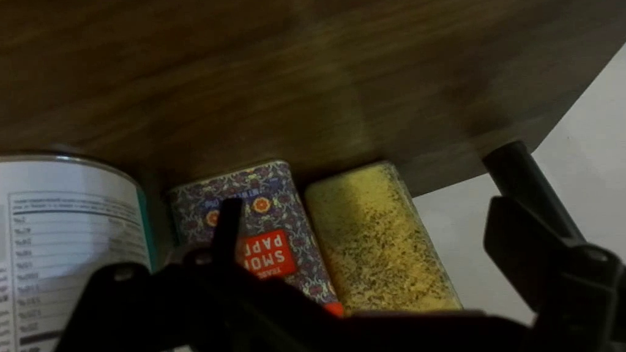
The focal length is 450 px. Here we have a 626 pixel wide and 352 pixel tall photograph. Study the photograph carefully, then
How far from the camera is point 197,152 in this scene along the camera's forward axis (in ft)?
0.62

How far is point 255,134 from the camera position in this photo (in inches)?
7.67

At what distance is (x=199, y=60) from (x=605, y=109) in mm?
493

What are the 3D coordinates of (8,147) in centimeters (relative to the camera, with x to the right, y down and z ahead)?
(-10.5, -1.0, 14.8)

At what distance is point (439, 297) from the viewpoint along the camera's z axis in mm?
225

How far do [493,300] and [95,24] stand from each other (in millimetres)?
418

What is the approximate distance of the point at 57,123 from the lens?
0.15 metres

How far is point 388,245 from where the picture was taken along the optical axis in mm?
237

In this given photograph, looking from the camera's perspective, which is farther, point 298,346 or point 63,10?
point 63,10

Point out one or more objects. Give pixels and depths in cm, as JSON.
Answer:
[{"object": "white can", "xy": [75, 247], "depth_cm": 14.6}, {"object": "black post", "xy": [533, 185], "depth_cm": 29.9}, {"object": "paprika tin", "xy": [273, 253], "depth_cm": 19.5}, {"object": "yellow bottle", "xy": [381, 247], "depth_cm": 23.6}]

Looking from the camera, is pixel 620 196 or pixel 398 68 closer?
pixel 398 68

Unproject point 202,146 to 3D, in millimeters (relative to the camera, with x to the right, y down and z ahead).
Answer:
(-47, -13, 188)

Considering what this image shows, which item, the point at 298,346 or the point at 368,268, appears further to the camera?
the point at 368,268

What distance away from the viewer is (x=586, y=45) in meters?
0.23

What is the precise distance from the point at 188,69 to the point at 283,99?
44mm

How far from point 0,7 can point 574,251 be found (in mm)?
161

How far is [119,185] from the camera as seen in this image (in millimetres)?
175

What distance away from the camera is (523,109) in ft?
0.88
